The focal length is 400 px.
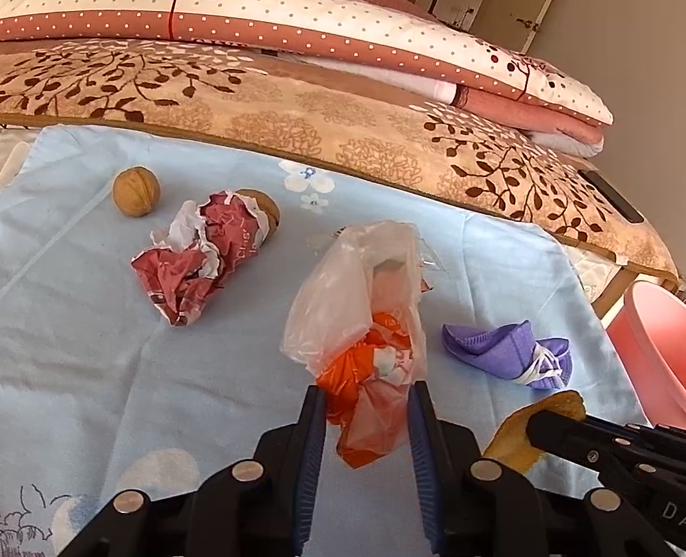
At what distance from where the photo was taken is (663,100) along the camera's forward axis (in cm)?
120.8

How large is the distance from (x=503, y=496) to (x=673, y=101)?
6.386 ft

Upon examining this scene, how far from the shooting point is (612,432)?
13.3cm

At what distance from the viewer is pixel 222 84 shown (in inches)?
17.57

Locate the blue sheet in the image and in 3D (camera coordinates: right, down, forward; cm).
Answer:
[39, 372], at (-14.7, 4.3, 14.8)

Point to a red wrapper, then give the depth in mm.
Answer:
(202,254), 186 mm

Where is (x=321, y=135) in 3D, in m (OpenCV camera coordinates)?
(-0.025, -0.161, 0.432)

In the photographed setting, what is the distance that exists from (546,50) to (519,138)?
2.046 metres

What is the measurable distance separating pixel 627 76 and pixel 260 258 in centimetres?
208.7

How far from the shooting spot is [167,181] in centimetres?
27.8

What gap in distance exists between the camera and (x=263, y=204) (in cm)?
24.7

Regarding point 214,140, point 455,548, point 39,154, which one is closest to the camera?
point 455,548

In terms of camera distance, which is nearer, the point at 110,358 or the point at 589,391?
the point at 110,358

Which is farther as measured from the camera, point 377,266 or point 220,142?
point 220,142

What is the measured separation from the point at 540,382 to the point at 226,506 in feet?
0.738

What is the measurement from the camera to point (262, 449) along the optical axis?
0.291 feet

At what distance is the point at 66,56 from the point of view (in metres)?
0.415

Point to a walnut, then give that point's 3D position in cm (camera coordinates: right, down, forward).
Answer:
(136, 191), at (-13.6, -5.8, 23.4)

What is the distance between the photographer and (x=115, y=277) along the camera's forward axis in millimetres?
205

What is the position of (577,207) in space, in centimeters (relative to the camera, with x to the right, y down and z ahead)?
(35.6, -11.3, 53.0)
